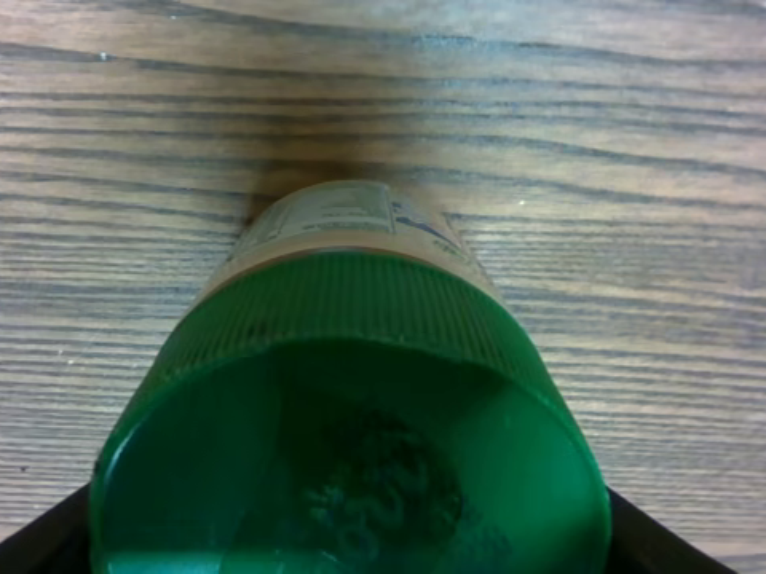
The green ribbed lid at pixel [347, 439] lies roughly 38 mm from the fingertips.
